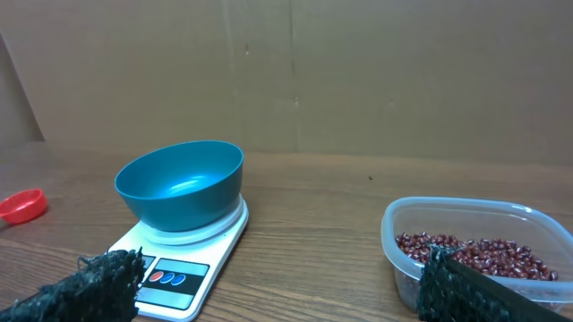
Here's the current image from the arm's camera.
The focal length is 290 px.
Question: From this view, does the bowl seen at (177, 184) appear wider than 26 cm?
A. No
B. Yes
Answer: A

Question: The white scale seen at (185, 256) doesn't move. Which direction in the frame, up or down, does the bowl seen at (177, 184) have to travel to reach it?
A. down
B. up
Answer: A

